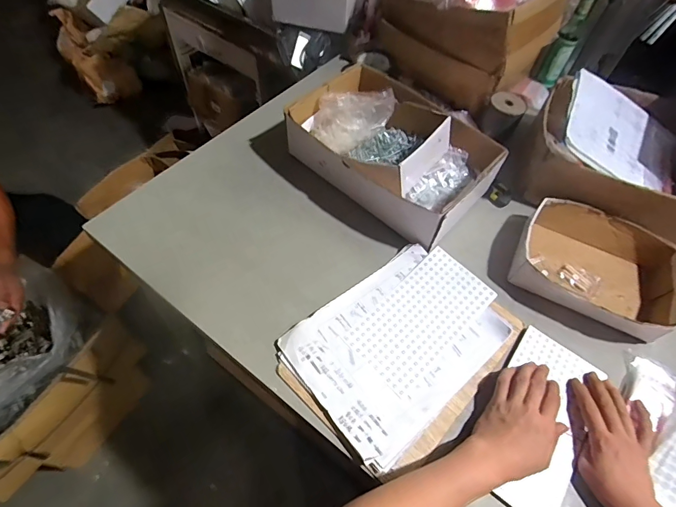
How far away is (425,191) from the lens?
0.704 metres

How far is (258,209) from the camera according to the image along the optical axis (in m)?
0.729

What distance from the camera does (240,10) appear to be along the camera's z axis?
1161 millimetres

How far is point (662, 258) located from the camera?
0.670 meters

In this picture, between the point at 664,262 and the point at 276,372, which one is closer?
the point at 276,372

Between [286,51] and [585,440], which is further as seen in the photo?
[286,51]

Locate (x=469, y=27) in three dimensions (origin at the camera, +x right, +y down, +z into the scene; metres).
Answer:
(0.259, -0.447, 0.791)

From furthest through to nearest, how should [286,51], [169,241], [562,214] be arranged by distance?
[286,51] → [562,214] → [169,241]

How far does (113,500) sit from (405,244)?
3.912ft

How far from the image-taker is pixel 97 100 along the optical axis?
193.3 centimetres

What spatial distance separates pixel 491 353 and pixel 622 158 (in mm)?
467

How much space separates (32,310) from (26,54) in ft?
5.961

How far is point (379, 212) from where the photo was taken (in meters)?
0.714

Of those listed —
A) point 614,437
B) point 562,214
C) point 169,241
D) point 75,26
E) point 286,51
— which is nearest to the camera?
point 614,437

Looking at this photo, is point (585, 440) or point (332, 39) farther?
point (332, 39)

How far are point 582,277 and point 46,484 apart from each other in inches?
56.65

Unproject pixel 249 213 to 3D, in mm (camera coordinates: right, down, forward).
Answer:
(-159, -73, 723)

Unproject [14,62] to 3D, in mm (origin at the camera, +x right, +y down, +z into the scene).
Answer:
(-1630, -966, 2024)

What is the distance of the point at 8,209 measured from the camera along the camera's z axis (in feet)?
3.159

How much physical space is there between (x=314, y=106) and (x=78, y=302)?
765 mm

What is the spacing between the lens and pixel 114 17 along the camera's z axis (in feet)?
6.069

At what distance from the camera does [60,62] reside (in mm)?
2224

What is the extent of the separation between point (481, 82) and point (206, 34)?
2.917ft
